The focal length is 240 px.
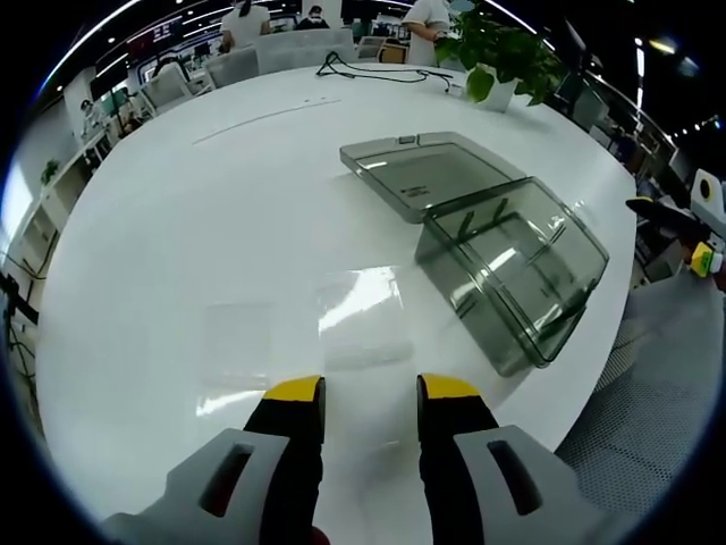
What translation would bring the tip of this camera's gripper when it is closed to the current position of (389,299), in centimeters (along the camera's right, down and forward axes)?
(1.0, -4.0, 4.3)

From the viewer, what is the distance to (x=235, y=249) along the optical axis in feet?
0.568

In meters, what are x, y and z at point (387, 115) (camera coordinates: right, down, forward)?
(0.032, -0.266, 0.347)

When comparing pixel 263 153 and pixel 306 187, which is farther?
pixel 263 153

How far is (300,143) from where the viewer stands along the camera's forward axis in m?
0.272

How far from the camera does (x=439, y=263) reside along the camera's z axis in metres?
0.150

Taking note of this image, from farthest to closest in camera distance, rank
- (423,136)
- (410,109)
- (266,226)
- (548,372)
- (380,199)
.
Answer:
1. (410,109)
2. (423,136)
3. (380,199)
4. (266,226)
5. (548,372)

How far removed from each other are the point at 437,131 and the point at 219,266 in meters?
0.356

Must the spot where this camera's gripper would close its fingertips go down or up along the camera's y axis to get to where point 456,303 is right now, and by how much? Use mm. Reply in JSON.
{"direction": "up", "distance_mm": 37}

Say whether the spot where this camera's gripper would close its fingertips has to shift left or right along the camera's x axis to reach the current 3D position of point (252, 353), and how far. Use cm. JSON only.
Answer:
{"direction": "left", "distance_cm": 7.6}

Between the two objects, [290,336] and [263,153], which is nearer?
[290,336]

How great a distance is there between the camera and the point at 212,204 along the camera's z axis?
0.202 meters

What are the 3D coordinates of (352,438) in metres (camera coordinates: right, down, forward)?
(-0.009, 0.093, 0.109)

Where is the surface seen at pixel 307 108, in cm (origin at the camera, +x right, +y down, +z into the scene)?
(-11.2, -29.9, 35.8)

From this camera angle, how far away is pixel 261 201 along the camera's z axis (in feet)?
0.674

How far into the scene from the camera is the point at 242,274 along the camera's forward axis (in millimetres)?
161

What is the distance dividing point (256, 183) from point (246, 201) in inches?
1.15

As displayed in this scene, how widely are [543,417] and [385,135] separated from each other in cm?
36.0

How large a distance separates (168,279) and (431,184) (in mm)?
242

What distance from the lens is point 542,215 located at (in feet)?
0.645

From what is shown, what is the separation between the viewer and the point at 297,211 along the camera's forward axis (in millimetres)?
199

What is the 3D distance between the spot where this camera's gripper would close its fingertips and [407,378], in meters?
0.025

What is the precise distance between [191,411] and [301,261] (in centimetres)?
13.6

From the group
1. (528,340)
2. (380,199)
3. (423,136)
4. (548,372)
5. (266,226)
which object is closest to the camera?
(528,340)

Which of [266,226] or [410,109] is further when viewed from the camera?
[410,109]

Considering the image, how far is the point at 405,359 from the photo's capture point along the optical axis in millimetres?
137
